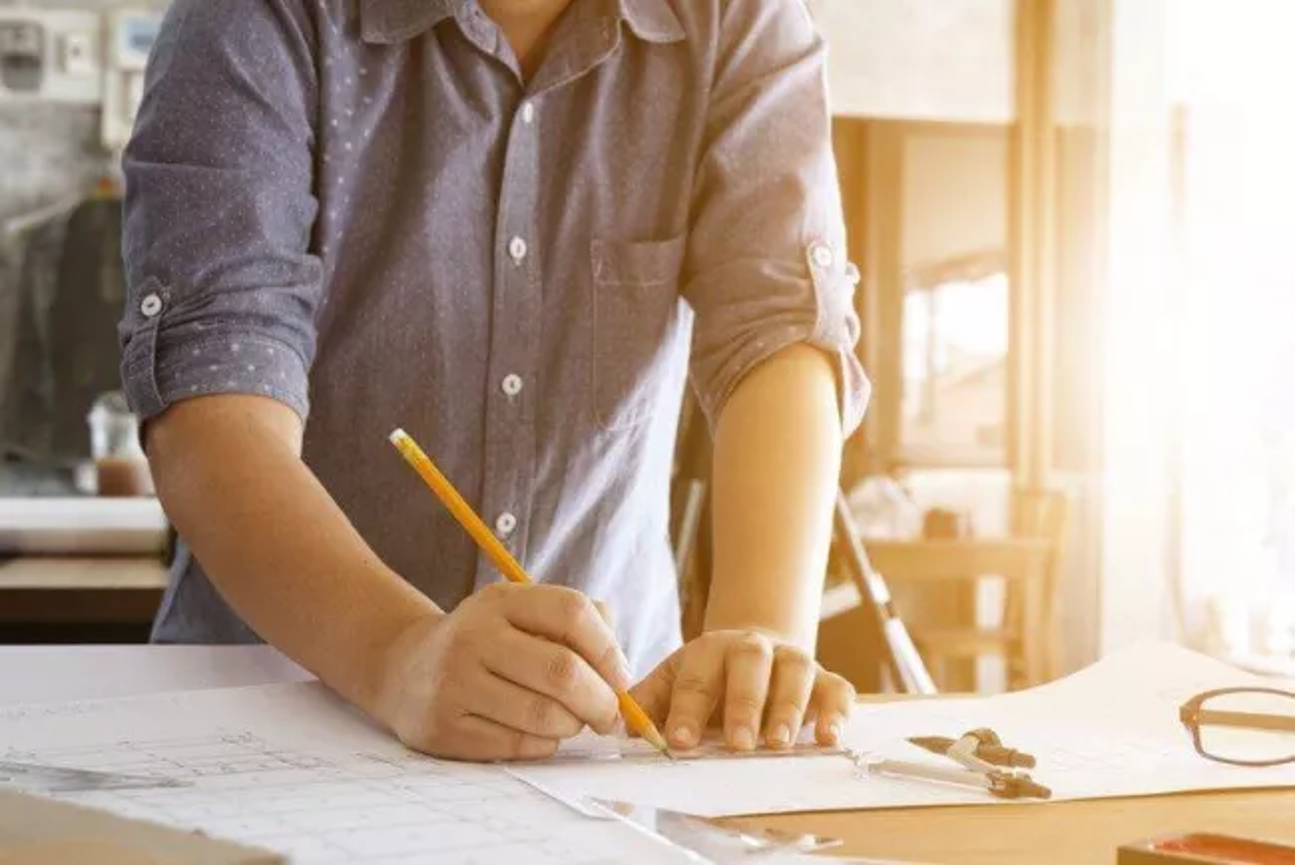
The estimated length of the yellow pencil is 17.5cm.
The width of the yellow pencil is 0.7cm.
